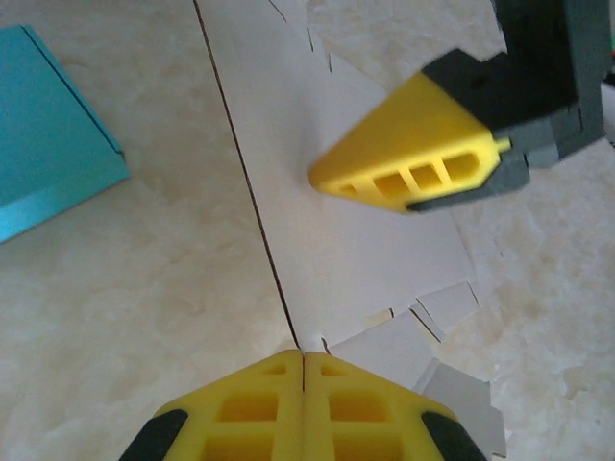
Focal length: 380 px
<question>Please report the distance between the lens and point (x=55, y=53).</question>
<answer>about 31.9 cm</answer>
<question>Compared with point (x=193, y=137), is point (x=432, y=35) farther from the camera?</question>
<answer>yes</answer>
<question>If I'm looking through this camera, how far away is the teal box @ (x=48, y=126)?</question>
<answer>about 26.6 cm</answer>
<question>How far away from the viewer does point (x=49, y=220) sit?</question>
<answer>about 27.4 cm</answer>
<question>how far away is point (x=254, y=270) from the camera in this shot</question>
<answer>about 31.3 cm</answer>
<question>Given 20 cm, is point (x=188, y=191) nearer the camera than that?</question>
<answer>no</answer>
